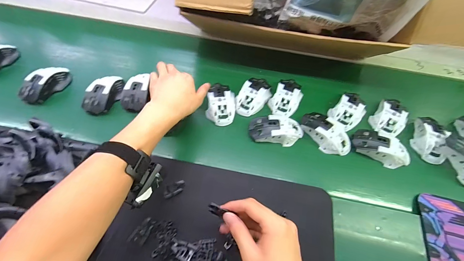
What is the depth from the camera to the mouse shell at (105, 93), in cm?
49.2
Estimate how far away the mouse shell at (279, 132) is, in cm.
45.5
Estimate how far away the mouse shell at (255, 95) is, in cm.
50.2
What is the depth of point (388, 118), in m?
0.465
